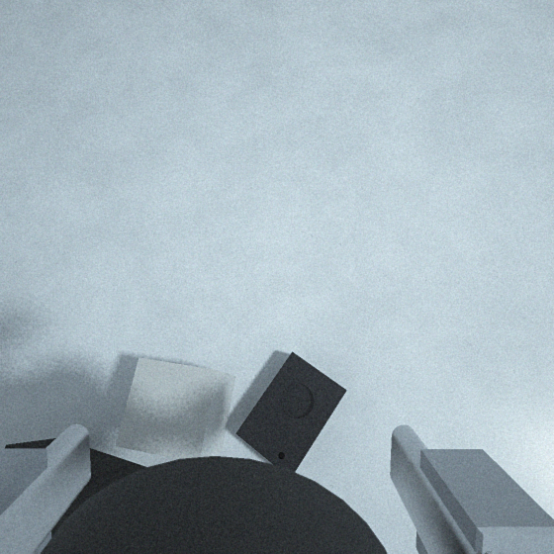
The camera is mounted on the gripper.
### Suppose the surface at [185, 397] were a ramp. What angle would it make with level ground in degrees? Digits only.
0

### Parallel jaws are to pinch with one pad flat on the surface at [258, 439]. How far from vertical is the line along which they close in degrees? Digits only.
0

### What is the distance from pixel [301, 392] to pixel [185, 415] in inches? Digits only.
3.3

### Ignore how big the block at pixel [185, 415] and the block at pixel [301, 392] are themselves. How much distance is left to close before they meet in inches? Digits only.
0.5

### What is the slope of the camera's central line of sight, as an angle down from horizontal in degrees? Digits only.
70

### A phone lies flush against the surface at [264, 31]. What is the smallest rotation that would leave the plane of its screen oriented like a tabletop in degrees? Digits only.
0

